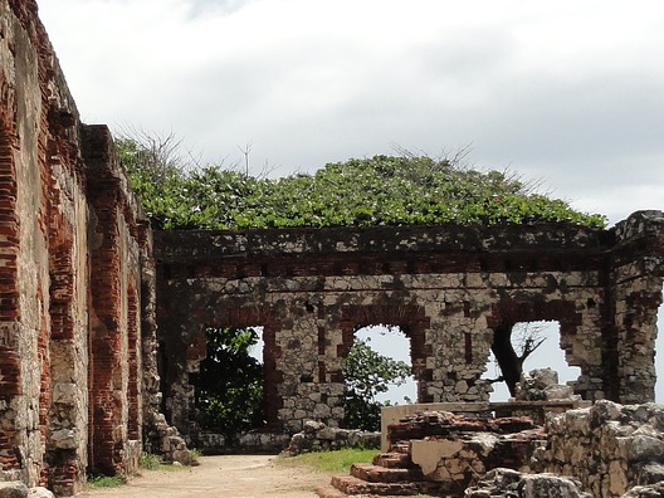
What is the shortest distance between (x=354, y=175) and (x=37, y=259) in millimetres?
17603

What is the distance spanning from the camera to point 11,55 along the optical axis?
9677mm

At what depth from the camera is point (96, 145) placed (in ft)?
48.7

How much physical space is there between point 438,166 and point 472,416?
52.8 ft

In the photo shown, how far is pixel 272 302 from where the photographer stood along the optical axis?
22220mm

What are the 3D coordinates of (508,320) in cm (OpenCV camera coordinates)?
(381, 158, 2448)

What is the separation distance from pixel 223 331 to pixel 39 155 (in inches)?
502

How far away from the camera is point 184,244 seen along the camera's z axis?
72.9 feet

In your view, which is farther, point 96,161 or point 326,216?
point 326,216

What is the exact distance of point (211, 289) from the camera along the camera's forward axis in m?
22.2

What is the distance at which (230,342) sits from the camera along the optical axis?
76.7 feet

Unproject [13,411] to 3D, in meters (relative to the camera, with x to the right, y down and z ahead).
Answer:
(-2.64, 1.35, 8.78)

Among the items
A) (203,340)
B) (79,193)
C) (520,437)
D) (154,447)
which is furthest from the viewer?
(203,340)

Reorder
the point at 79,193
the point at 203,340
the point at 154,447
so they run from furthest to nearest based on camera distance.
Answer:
the point at 203,340 → the point at 154,447 → the point at 79,193

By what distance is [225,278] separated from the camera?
2228 cm

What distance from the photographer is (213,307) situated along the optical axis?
2212cm

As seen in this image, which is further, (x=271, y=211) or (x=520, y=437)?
(x=271, y=211)

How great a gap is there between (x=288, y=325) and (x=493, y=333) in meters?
4.70

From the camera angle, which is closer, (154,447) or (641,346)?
(154,447)

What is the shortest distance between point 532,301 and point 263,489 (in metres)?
11.5

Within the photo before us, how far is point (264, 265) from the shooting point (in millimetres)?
22340

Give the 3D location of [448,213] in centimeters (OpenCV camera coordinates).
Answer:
(248, -75, 2427)

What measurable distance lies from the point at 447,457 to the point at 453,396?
10.9 metres
